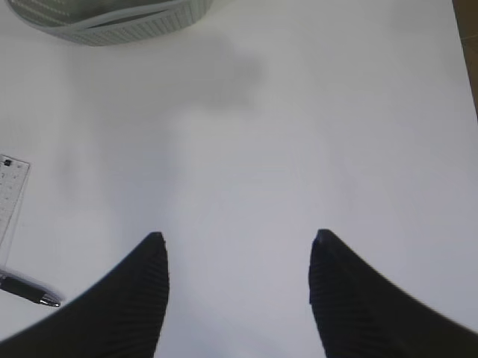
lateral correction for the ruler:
left
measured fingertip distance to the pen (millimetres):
304
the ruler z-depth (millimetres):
335
